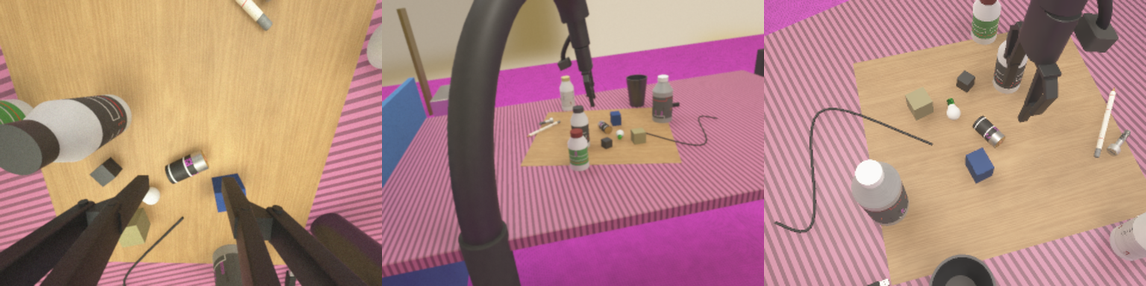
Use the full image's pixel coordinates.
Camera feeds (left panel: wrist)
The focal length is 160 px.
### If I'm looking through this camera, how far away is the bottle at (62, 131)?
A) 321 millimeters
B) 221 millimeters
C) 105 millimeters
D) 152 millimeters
C

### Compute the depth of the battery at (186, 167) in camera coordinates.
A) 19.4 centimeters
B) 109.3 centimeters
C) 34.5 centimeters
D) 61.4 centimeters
A

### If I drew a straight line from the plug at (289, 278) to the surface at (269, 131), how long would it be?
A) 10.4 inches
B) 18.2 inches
A

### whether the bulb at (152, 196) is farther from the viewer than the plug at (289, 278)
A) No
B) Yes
A

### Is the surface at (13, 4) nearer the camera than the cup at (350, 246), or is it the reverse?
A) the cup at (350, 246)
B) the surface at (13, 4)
B

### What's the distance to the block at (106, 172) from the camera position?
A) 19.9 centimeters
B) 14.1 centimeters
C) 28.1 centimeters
A

